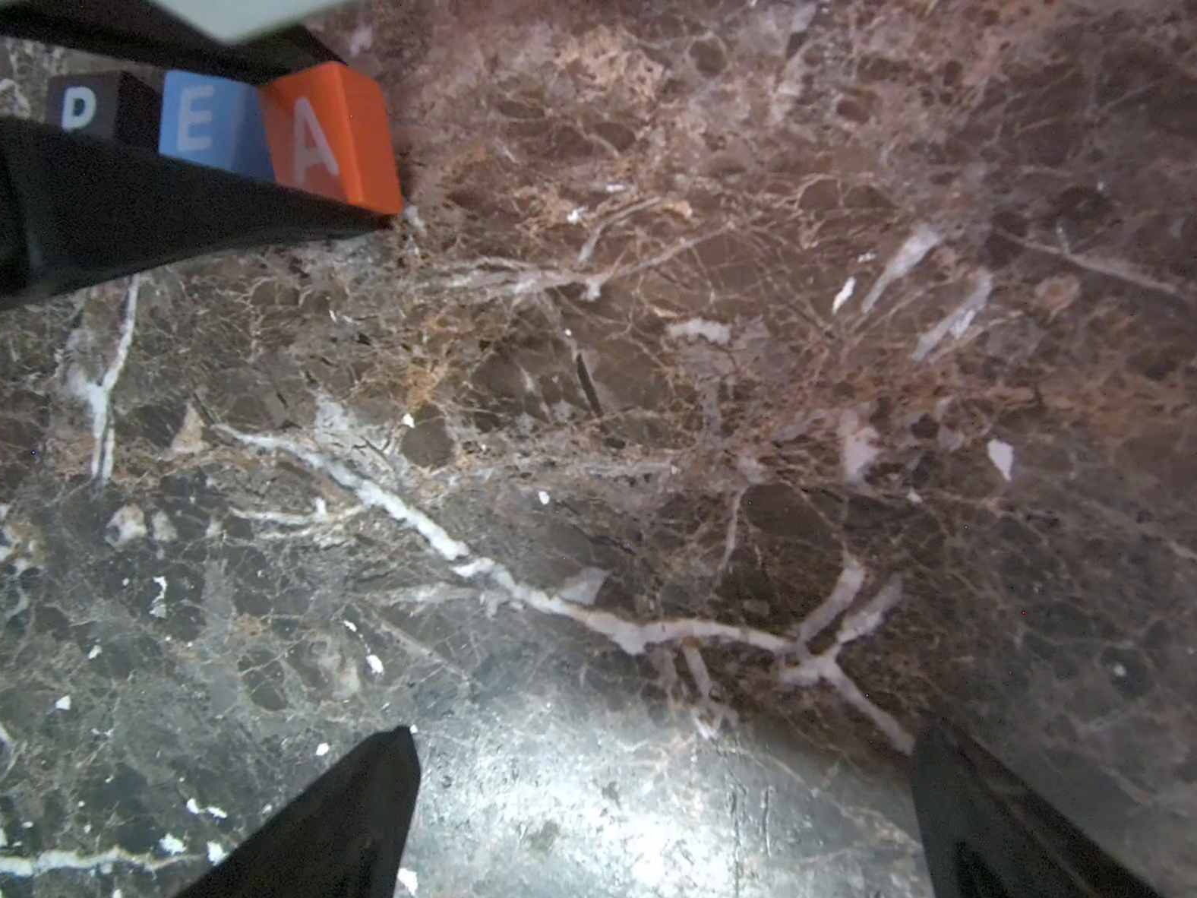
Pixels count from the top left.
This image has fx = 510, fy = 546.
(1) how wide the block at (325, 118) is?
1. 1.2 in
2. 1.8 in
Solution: 1. 1.2 in
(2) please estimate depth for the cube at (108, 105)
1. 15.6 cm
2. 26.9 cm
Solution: 1. 15.6 cm
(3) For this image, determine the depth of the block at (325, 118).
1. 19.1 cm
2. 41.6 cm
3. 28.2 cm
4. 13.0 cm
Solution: 4. 13.0 cm
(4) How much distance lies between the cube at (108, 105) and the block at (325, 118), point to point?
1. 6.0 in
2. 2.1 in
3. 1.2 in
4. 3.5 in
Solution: 4. 3.5 in
